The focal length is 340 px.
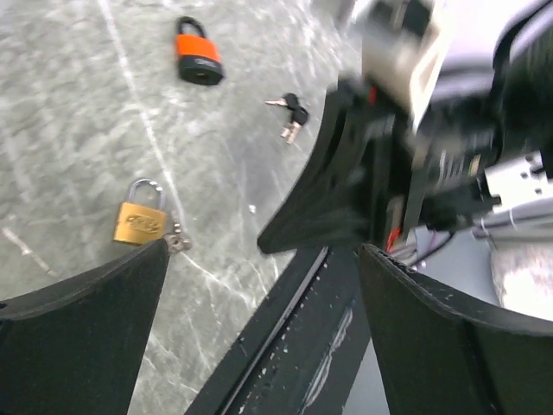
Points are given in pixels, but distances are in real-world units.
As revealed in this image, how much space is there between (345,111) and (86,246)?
20.7cm

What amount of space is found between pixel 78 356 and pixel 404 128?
0.167m

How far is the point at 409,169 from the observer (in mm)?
180

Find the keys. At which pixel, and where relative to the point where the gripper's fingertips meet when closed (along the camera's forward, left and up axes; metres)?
(179, 243), offset (0.149, 0.079, -0.012)

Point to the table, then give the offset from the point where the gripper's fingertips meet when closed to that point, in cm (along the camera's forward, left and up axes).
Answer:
(79, 113), offset (11.9, 15.1, 9.5)

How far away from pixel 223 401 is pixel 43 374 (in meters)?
0.257

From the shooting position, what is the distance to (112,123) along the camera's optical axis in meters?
0.284

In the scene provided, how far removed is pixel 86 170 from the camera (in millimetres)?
263

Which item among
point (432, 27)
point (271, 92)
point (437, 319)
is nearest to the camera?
point (437, 319)

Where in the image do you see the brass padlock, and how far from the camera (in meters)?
(140, 221), 0.268 meters

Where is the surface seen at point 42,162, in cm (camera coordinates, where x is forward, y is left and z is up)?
(24.5, 17.0, 3.5)

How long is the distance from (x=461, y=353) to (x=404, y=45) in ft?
0.448

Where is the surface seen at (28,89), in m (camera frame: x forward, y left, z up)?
(0.249, 0.184, 0.090)

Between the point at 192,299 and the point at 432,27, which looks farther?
the point at 192,299

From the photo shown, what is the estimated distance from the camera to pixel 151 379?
0.846 ft

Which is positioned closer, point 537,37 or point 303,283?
point 537,37

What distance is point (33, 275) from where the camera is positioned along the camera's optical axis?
0.740 feet

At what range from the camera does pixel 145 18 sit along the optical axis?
32.9cm

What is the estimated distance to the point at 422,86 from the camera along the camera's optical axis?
0.162m

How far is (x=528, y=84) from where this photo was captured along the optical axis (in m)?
0.166
